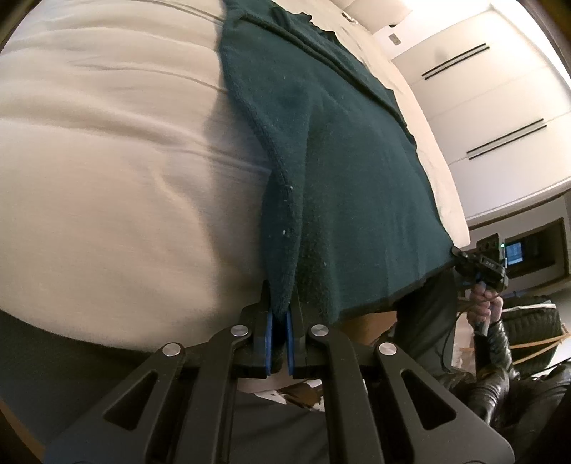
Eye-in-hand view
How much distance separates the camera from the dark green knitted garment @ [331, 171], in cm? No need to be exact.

14 centimeters

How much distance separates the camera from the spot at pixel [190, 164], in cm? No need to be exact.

11 centimeters

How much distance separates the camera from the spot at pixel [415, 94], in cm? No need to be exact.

159 centimeters

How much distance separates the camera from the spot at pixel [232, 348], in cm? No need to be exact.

6 centimeters

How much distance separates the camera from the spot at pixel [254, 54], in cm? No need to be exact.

14 centimeters

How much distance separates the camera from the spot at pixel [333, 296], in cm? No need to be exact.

12 centimeters

